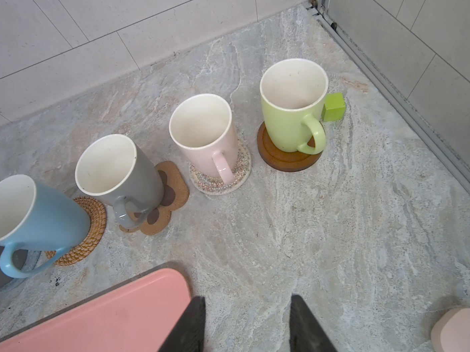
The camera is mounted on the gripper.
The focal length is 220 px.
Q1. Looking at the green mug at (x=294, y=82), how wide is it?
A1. 7.3 centimeters

